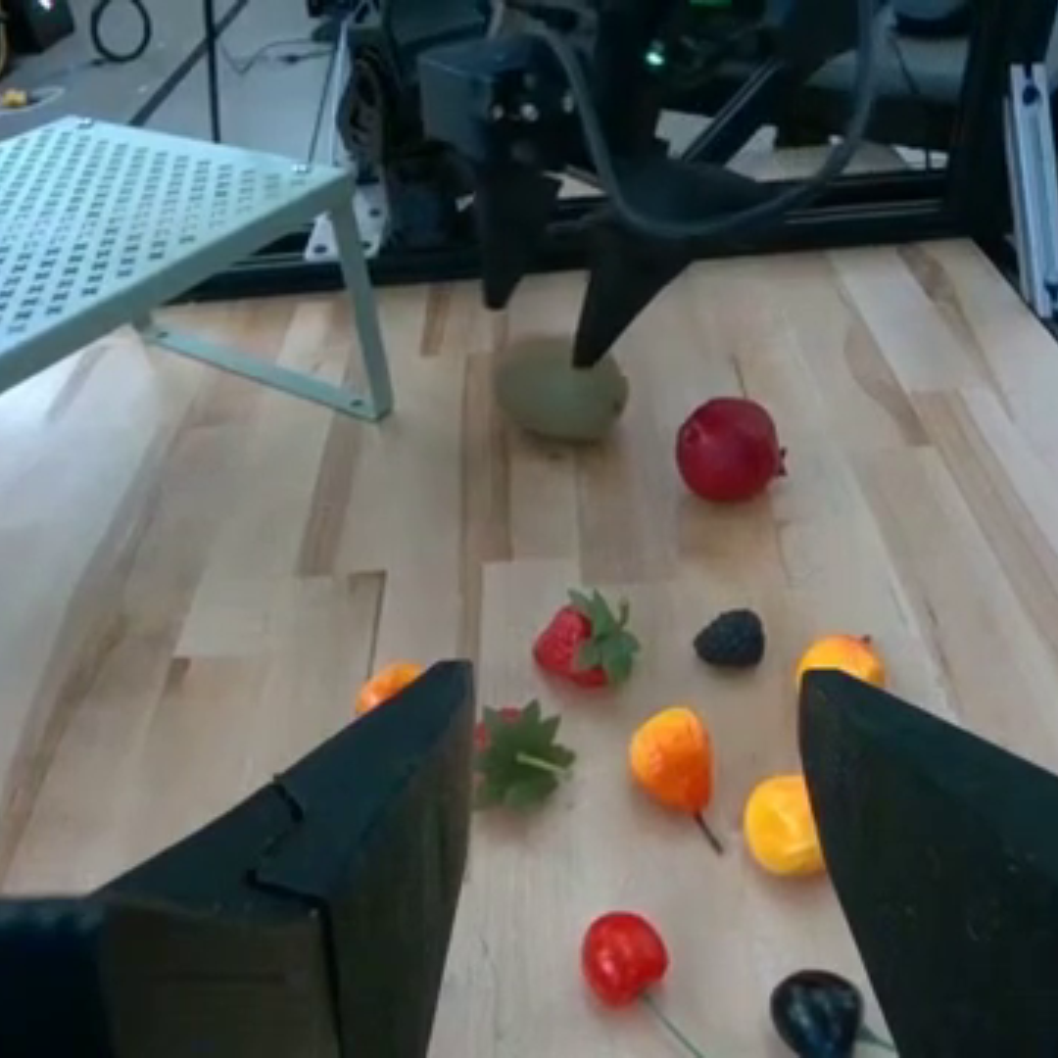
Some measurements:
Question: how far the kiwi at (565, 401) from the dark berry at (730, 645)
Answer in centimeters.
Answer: 16.1 cm

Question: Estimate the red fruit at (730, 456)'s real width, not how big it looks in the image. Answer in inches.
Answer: 1.8 in

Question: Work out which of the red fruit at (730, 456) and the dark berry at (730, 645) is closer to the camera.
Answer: The dark berry

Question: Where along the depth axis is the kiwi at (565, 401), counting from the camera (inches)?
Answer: 18.4 in

